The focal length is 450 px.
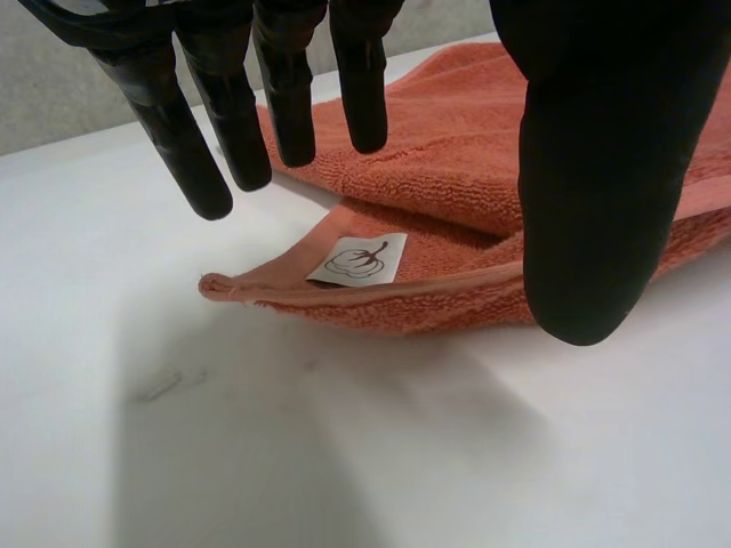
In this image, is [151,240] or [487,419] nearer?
[487,419]

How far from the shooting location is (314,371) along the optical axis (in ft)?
0.50

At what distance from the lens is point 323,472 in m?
0.12

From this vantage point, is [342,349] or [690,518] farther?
[342,349]

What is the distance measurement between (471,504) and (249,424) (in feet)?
0.23

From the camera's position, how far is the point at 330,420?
0.14m

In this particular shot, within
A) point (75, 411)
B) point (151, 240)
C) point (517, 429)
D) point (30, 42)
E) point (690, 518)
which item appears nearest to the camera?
point (690, 518)

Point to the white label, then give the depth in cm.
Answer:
[358, 259], 19.9 cm

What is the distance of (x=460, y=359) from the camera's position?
0.15 metres

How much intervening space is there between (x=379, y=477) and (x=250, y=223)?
0.607 feet

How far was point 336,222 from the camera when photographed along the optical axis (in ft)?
0.76

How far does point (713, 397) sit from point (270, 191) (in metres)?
0.26

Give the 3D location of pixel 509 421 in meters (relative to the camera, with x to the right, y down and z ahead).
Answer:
(0.040, 0.040, 0.125)

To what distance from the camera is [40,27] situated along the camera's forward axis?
530 mm

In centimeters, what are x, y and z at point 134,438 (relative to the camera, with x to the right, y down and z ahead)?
(-7.3, 5.1, 14.1)

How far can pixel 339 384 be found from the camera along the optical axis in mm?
147

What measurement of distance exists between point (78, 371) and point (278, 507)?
110 millimetres

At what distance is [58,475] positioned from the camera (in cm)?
13.4
